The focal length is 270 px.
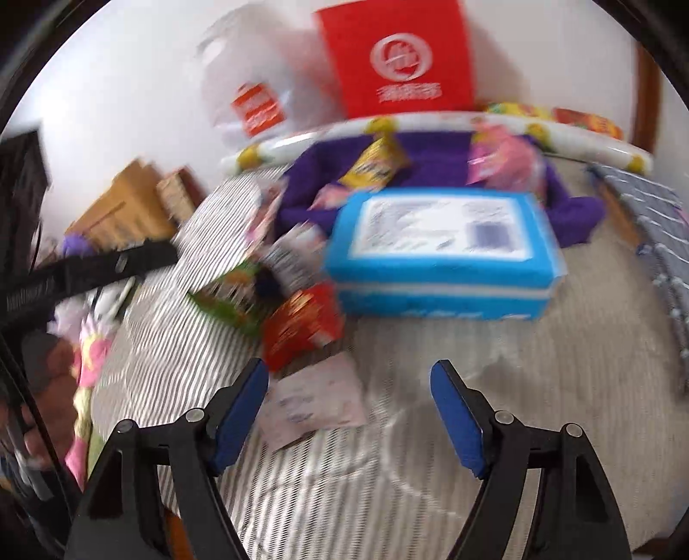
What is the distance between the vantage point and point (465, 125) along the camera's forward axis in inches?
12.22

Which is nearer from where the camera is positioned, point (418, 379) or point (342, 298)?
point (418, 379)

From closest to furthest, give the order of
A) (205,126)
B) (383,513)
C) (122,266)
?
(122,266), (383,513), (205,126)

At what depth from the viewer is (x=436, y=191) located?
0.190 metres

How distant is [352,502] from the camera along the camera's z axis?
12.7 centimetres

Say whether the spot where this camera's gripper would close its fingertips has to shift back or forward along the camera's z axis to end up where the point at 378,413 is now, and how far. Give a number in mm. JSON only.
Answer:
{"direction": "forward", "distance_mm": 32}

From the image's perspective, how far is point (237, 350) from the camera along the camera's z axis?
0.215 m

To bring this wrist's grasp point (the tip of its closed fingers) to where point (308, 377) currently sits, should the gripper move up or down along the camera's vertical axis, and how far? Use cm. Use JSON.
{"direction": "down", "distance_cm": 2.0}

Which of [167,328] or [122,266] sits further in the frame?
[167,328]

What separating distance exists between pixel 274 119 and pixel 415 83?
0.249 metres

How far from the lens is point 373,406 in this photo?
164 mm

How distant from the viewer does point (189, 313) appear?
0.864 feet

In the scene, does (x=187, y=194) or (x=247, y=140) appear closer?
(x=247, y=140)

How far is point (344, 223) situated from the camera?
19.2cm

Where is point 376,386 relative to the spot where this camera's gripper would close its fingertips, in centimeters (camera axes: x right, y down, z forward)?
(1.6, 2.7, 4.3)

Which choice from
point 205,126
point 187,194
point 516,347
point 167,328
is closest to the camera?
point 516,347

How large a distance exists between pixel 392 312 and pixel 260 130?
1.400 feet

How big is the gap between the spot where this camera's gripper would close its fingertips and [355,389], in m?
0.053

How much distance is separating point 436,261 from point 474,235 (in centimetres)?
3.3

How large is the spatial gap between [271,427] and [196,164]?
2.661ft

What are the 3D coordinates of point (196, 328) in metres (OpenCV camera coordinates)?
(-0.162, 0.038, 0.246)

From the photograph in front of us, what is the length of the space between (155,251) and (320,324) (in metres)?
0.113

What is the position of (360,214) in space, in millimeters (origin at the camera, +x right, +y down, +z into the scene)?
(8, -59, 193)

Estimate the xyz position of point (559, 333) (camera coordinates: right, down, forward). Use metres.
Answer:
(0.160, 0.031, 0.156)

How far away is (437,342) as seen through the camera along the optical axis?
18.0cm

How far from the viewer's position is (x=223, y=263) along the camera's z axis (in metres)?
0.302

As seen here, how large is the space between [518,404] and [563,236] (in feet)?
0.537
